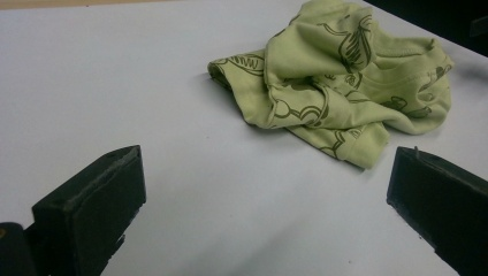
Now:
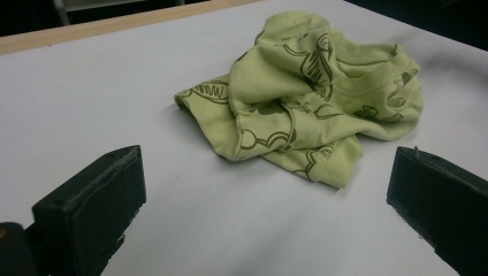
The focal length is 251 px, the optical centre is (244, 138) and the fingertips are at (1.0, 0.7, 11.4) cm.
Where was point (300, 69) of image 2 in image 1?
[338, 48]
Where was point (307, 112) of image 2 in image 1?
[339, 93]
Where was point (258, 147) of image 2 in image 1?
[291, 117]
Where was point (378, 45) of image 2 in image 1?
[413, 39]
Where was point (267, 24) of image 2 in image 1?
[303, 9]
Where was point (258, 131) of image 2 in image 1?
[291, 103]
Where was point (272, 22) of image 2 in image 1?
[308, 7]
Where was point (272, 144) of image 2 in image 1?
[304, 117]
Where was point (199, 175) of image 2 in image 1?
[229, 139]
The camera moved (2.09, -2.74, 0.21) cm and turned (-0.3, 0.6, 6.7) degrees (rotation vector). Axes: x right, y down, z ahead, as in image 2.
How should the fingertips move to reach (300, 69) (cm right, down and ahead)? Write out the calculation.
In image 1: (338, 48)
Lens distortion: small
With the camera's turn undone = (338, 48) rotated by (0.3, -0.6, -6.7) degrees = (324, 37)
Disparity in y = 37 - 69 = -32 px
Pixels from centre = 37 - 138 = -101 px
Depth = (focal length · move down - pixels from centre · move ahead) / disparity = (251 · (-2.74) - (-101) · 0.21) / (-32) = (-687.74 - (-21.21)) / (-32) = -666.53 / (-32) = 20.8 cm
Right of the camera = (x - centre x) · depth / focal length = (300 - 244) · 20.8 / 251 = 4.6 cm
Down from the camera = (y - centre y) · depth / focal length = (69 - 138) · 20.8 / 251 = -5.7 cm
From the fingertips = (right, down, depth) - fingertips = (4.6, -5.7, 20.8) - (1.0, 0.7, 11.4) = (3.6, -6.4, 9.4) cm
Between the fingers? no
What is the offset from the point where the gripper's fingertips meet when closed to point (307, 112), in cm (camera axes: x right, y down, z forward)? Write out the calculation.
In image 1: (339, 93)
Lens distortion: small
With the camera's turn undone = (339, 93) rotated by (0.3, -0.6, -6.7) degrees = (330, 81)
Disparity in y = 81 - 112 = -31 px
Pixels from centre = 81 - 138 = -57 px
Depth = (focal length · move down - pixels from centre · move ahead) / disparity = (251 · (-2.74) - (-57) · 0.21) / (-31) = (-687.74 - (-11.97)) / (-31) = -675.77 / (-31) = 21.8 cm
Right of the camera = (x - centre x) · depth / focal length = (307 - 244) · 21.8 / 251 = 5.5 cm
Down from the camera = (y - centre y) · depth / focal length = (112 - 138) · 21.8 / 251 = -2.3 cm
From the fingertips = (right, down, depth) - fingertips = (5.5, -2.3, 21.8) - (1.0, 0.7, 11.4) = (4.5, -3.0, 10.4) cm
Between the fingers? no
